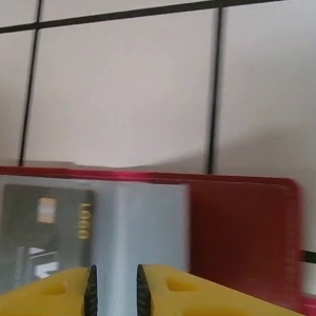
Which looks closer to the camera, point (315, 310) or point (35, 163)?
point (315, 310)

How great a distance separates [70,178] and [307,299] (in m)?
0.108

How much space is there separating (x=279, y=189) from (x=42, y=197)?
10.3cm

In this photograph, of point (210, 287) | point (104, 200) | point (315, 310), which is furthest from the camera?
point (104, 200)

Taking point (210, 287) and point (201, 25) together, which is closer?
point (210, 287)

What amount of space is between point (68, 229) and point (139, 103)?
6.5cm

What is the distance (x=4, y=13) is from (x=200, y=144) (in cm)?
14.0

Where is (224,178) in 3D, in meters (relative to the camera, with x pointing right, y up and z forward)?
(0.026, -0.008, 0.170)

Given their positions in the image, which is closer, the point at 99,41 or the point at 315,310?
the point at 315,310

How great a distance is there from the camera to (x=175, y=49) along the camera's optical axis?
0.184 meters

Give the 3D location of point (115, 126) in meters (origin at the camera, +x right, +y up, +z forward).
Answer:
(-0.020, 0.015, 0.192)

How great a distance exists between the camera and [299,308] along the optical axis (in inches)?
6.13

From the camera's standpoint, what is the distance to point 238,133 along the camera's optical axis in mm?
171

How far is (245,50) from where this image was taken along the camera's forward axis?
0.173 meters

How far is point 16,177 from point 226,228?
0.103 metres

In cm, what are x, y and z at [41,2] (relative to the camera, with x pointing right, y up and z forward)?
(-6.3, 8.5, 21.6)

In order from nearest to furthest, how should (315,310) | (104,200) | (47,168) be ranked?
(315,310) < (104,200) < (47,168)

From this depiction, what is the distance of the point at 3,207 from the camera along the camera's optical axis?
20.0 cm

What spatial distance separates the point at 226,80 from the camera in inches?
6.87

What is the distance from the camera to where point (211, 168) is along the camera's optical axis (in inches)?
6.84

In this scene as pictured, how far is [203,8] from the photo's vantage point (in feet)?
0.594

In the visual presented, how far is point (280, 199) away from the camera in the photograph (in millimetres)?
160
